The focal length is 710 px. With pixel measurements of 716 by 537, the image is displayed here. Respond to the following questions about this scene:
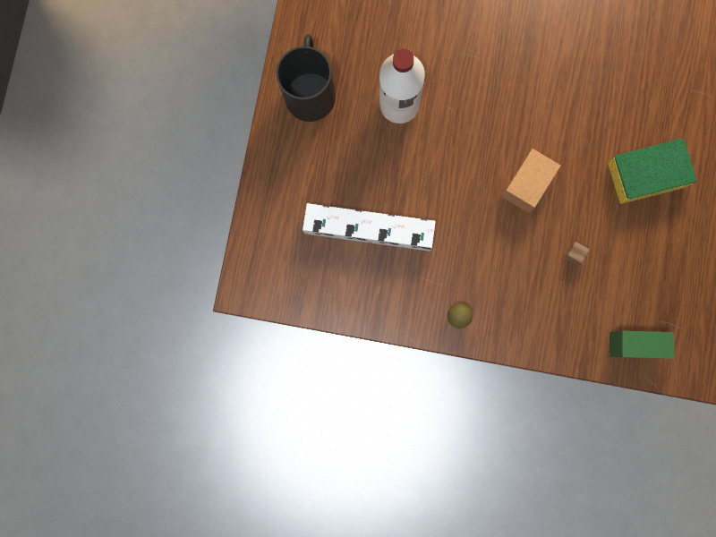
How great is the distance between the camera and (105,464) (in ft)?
6.726

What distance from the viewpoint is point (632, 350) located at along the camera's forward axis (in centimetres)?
106.8

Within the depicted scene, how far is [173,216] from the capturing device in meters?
2.131

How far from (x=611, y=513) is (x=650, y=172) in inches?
48.51

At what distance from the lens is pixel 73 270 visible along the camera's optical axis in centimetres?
212.1

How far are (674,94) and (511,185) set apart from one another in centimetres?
32.6

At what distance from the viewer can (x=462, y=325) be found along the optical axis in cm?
110.8

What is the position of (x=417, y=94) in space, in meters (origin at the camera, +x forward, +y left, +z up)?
(1.078, -0.090, 0.263)

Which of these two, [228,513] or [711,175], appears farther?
[228,513]

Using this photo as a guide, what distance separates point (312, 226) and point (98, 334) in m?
1.215

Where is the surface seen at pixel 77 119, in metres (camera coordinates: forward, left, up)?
(2.177, 0.856, 0.454)

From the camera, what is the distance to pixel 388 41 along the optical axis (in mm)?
1201

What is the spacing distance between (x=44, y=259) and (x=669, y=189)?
68.76 inches

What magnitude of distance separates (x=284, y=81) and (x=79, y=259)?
4.055ft

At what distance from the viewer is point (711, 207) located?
1.151 metres

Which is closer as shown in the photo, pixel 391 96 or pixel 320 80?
pixel 391 96

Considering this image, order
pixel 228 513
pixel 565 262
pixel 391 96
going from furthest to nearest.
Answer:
1. pixel 228 513
2. pixel 565 262
3. pixel 391 96

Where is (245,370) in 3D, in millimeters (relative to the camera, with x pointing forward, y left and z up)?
(2070, 326, -297)

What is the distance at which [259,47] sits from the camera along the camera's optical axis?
7.173 feet

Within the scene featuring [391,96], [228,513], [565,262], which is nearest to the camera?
[391,96]

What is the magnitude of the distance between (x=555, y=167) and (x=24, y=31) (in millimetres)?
1828

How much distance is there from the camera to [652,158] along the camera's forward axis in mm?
1123

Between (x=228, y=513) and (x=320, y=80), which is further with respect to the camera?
(x=228, y=513)
